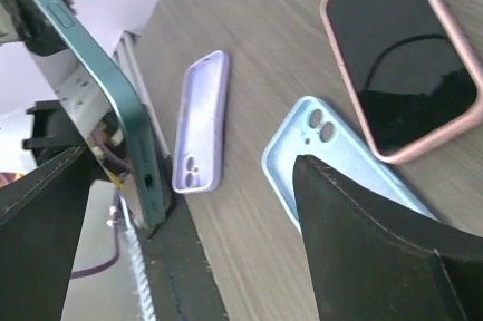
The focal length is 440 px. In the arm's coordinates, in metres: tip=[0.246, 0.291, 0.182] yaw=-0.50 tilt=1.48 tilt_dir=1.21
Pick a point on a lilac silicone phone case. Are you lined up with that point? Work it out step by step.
Lilac silicone phone case: at (200, 130)
Going straight down, the gripper lands at: (451, 235)
Error right in the image: about -0.230 m
Error up in the image: about 0.160 m
Image right, in the arm's axes = (cos(yaw), sin(yaw)) = (cos(-0.50), sin(-0.50)) = (0.878, -0.479)
Image up, in the arm's axes = (-sin(yaw), cos(yaw)) = (0.479, 0.878)
Move = error right * image right + error up * image up = -0.230 * (0.878, -0.479) + 0.160 * (0.479, 0.878) = (-0.125, 0.251) m
Goal = tip + move = (0.246, 0.291) + (-0.125, 0.251) = (0.121, 0.542) m
Length of the move = sqrt((-0.125)^2 + 0.251^2) = 0.280 m
Lined up (within 0.02 m)? 0.280 >= 0.02, so no
